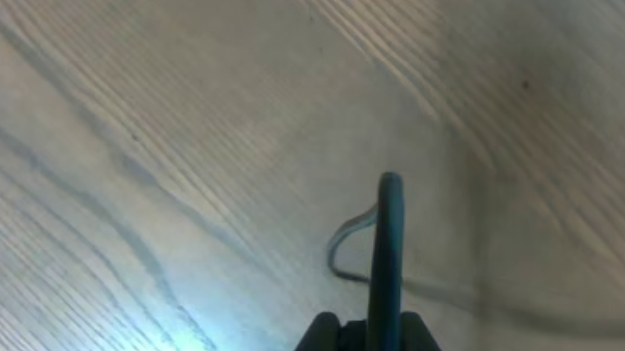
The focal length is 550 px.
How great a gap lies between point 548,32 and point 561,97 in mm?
61

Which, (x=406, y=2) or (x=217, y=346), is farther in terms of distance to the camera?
(x=406, y=2)

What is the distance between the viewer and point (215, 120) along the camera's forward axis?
17.93 inches

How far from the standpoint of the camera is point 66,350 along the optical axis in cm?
42.4

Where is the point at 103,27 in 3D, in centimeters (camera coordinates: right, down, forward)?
(-17.2, -12.4, 47.0)

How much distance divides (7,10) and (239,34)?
190 millimetres

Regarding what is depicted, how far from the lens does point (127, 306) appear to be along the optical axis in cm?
43.0

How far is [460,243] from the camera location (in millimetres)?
437

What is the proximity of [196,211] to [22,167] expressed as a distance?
0.455 feet

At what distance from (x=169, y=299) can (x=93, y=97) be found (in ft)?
0.569

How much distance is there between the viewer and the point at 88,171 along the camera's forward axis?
448 mm

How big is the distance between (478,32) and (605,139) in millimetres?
145

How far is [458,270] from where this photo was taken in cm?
43.3

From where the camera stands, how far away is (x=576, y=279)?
16.98 inches

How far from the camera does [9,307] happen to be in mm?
430

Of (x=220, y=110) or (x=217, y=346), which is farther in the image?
(x=220, y=110)

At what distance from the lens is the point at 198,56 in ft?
1.527

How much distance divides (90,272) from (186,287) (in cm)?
7.3

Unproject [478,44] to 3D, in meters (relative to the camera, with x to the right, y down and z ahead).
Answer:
(0.147, -0.116, 0.468)

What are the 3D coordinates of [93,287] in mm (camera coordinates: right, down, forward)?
(-162, 83, 432)
